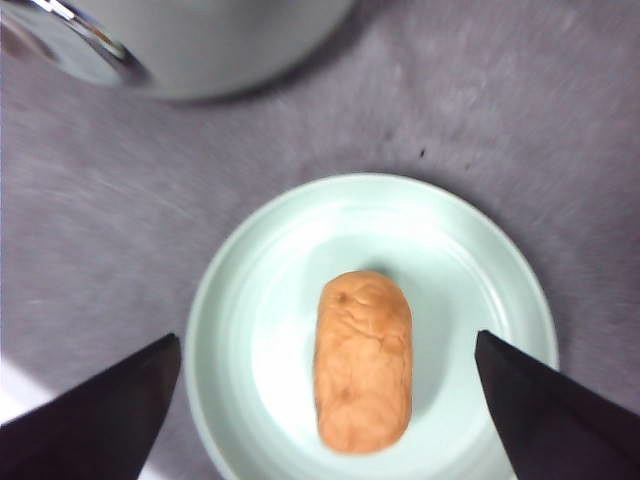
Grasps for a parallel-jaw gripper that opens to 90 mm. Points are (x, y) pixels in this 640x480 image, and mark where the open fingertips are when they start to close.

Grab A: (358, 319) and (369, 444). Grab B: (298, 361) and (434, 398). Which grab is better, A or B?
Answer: B

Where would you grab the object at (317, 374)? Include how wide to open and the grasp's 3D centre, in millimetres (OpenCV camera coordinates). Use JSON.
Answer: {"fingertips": [[300, 351], [433, 357]], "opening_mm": 72, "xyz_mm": [20, 63, 246]}

